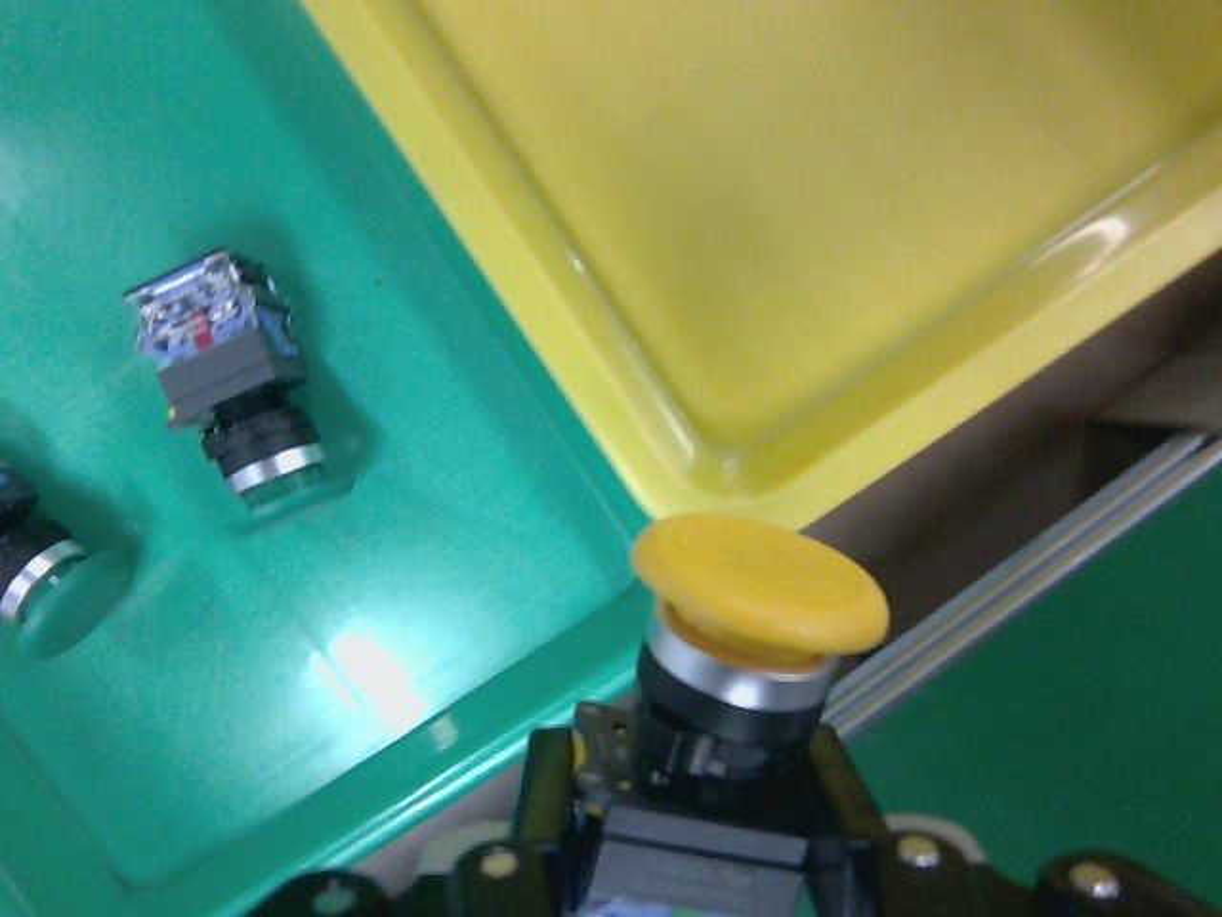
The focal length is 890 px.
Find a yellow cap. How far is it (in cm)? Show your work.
Location: (757, 593)
Edges: (634, 564), (886, 627)
Span in pixels = √((886 - 634)² + (627 - 564)²) = 260 px
Real span ≈ 4.0 cm
Distance from the camera = focal length × real span / span in pixels = 890 × 4.0 / 260 = 13.7 cm
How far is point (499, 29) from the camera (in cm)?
26.9
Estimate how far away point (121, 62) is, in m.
0.271
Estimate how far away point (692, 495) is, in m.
0.256
